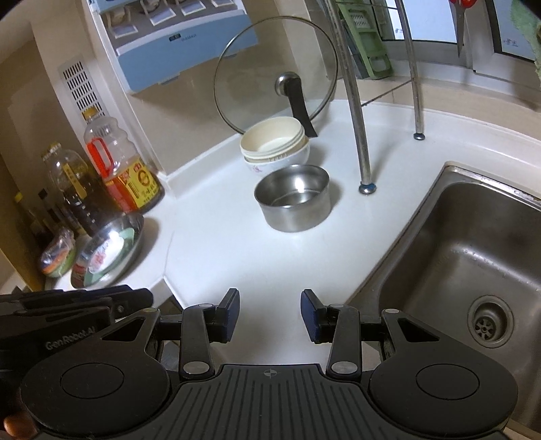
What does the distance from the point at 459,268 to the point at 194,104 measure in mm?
675

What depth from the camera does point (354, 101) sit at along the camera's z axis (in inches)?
11.30

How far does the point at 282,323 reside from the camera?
26.1cm

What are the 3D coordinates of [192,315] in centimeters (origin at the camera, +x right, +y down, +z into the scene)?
(-2.9, 3.1, 8.9)

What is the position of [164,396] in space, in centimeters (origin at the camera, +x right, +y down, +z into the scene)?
(-2.3, 3.6, 4.4)

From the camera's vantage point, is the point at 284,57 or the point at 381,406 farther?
the point at 284,57

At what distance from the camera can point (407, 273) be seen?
13.42 inches

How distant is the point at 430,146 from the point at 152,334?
0.559 metres

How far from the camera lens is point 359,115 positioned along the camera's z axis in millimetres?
299

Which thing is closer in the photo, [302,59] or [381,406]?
[381,406]

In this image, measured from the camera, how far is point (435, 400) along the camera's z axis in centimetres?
3.9

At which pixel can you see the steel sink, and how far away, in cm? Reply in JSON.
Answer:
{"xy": [473, 257], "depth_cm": 40.6}

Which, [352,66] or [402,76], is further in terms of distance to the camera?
[402,76]

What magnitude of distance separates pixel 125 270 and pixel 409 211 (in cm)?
48.2

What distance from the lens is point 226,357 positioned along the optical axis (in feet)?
0.806

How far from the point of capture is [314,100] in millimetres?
671

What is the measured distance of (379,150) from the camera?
46.7 cm

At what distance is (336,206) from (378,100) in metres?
0.364
